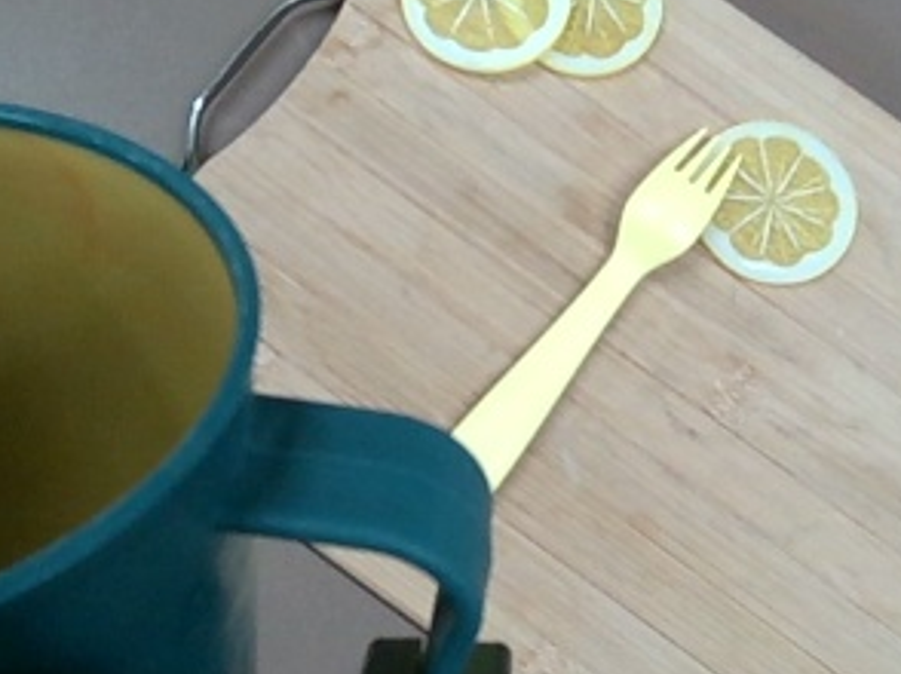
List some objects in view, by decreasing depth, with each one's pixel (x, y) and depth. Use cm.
- lemon slice: [789, 212], 40.7 cm
- yellow fork: [669, 209], 39.5 cm

